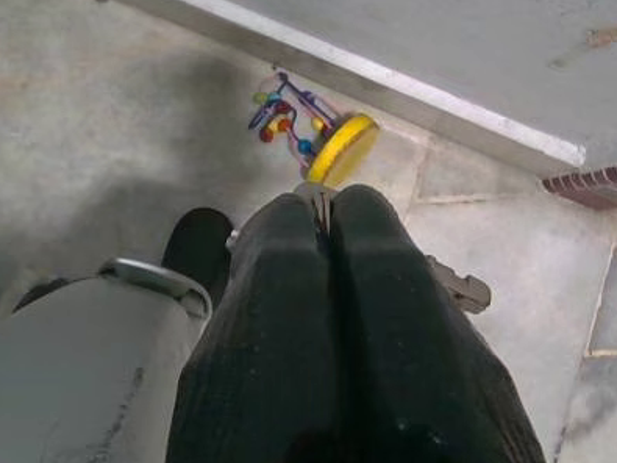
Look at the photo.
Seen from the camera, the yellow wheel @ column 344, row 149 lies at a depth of 57.6 centimetres.
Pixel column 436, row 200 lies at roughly 66.9 centimetres from the camera.
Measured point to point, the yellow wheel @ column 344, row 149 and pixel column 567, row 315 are 30.5 centimetres apart.
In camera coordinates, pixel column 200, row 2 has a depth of 56.3 centimetres.
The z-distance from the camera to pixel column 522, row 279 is 67.9 centimetres.
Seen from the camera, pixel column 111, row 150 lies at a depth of 64.3 centimetres.
